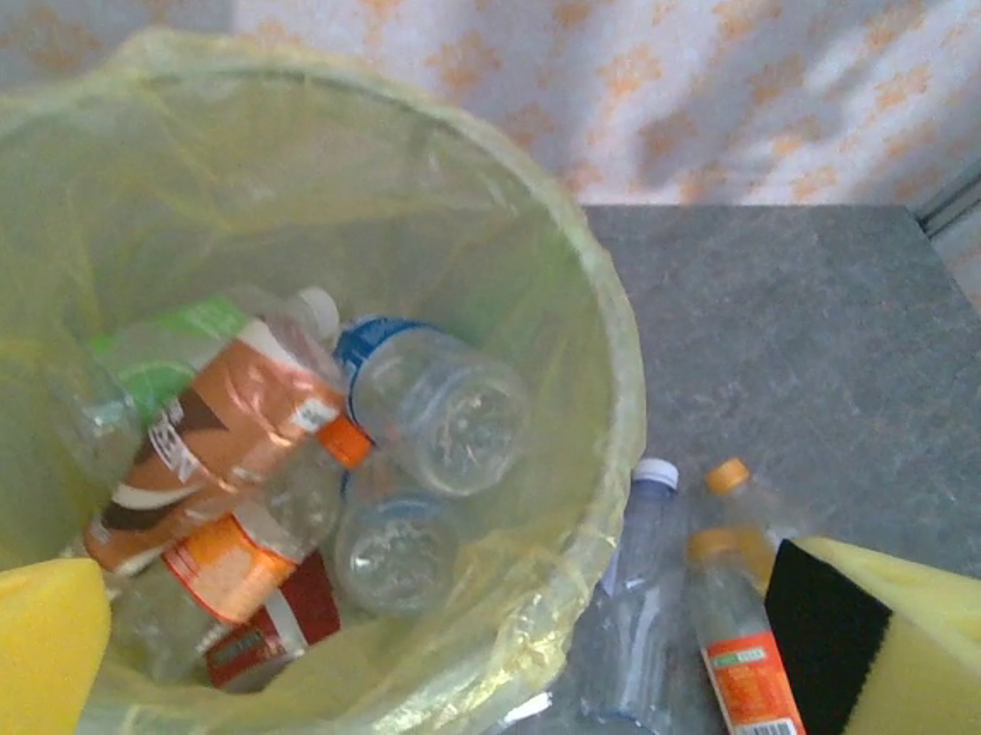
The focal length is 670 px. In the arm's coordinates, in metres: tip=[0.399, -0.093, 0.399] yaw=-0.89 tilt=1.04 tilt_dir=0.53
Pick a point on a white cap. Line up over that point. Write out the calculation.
White cap: pixel (660, 470)
Spot straight below the gripper: (289, 715)
Error right in the image ≈ 0.253 m
Error up in the image ≈ 0.159 m
Image right, in the arm's axes = (cos(yaw), sin(yaw)) = (cos(-0.89), sin(-0.89)) = (0.629, -0.777)
Image up, in the arm's axes = (-sin(yaw), cos(yaw)) = (0.777, 0.629)
Move = error right × image right + error up × image up = 0.253 × (0.629, -0.777) + 0.159 × (0.777, 0.629) = (0.283, -0.097) m
Target = tip + move = (0.399, -0.093) + (0.283, -0.097) = (0.682, -0.190) m
Length of the move = √(0.283² + (-0.097)²) = 0.299 m
Lined up before the move (within 0.02 m)? 0.299 ≥ 0.02, so no
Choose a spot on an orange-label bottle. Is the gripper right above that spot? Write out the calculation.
Orange-label bottle: pixel (747, 674)
Spot straight below the gripper: (289, 715)
Error right in the image ≈ 0.283 m
Error up in the image ≈ 0.023 m
Image right, in the arm's axes = (cos(yaw), sin(yaw)) = (cos(-0.89), sin(-0.89)) = (0.629, -0.777)
Image up, in the arm's axes = (-sin(yaw), cos(yaw)) = (0.777, 0.629)
Move = error right × image right + error up × image up = 0.283 × (0.629, -0.777) + 0.023 × (0.777, 0.629) = (0.196, -0.205) m
Target = tip + move = (0.399, -0.093) + (0.196, -0.205) = (0.595, -0.298) m
Length of the move = √(0.196² + (-0.205)²) = 0.284 m
Lined up (within 0.02 m)? 0.284 ≥ 0.02, so no
